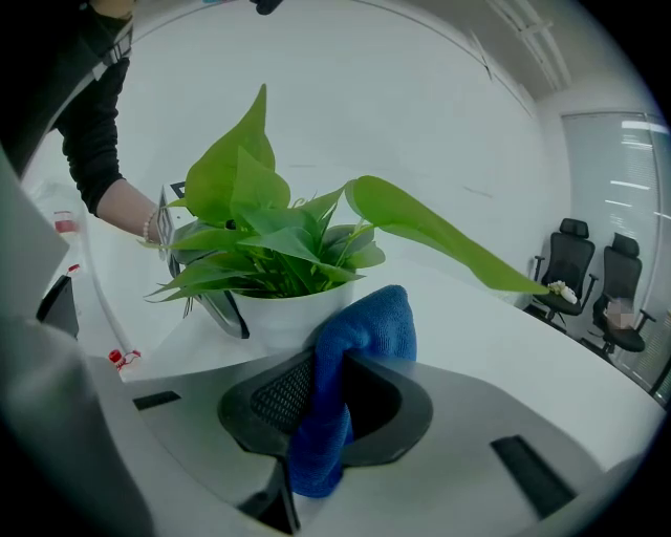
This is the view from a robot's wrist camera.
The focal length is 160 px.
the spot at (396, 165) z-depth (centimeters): 44.3
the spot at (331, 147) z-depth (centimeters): 39.6
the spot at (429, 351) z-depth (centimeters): 36.0
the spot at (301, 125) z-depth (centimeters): 35.9
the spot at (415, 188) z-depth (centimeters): 47.7
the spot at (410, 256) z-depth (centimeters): 54.6
